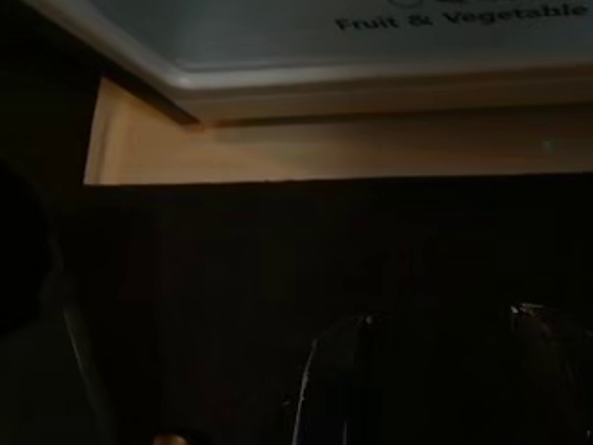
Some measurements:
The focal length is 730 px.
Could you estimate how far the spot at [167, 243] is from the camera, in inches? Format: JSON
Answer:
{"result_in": 23.4}
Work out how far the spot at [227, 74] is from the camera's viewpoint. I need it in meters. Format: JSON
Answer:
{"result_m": 0.500}
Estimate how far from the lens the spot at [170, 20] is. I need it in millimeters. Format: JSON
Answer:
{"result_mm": 452}
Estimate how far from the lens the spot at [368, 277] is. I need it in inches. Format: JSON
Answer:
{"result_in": 20.0}
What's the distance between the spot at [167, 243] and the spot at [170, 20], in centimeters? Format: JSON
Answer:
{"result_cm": 20.1}
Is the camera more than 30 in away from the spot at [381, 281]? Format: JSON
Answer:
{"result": false}
